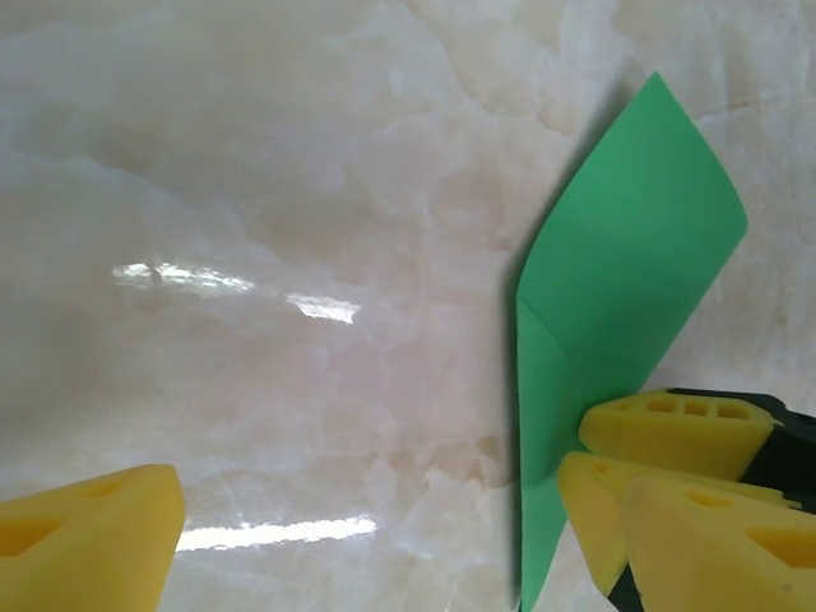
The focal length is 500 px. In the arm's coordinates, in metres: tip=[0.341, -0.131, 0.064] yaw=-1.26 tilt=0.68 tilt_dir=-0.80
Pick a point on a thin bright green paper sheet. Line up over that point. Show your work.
Thin bright green paper sheet: pixel (647, 222)
Where the gripper would land: (293, 412)
Error right in the picture ~ 0.152 m
Error up in the picture ~ 0.050 m
Picture right, in the arm's axes = (cos(yaw), sin(yaw)) = (cos(-1.26), sin(-1.26)) = (0.306, -0.952)
Picture up, in the arm's axes = (-sin(yaw), cos(yaw)) = (0.952, 0.306)
Move = error right * picture right + error up * picture up = 0.152 * (0.306, -0.952) + 0.050 * (0.952, 0.306) = (0.094, -0.129) m
Goal = tip + move = (0.341, -0.131) + (0.094, -0.129) = (0.435, -0.260) m
Distance to move = sqrt(0.094**2 + (-0.129)**2) = 0.160 m
Lined up to begin with (within 0.02 m)? 0.160 >= 0.02, so no
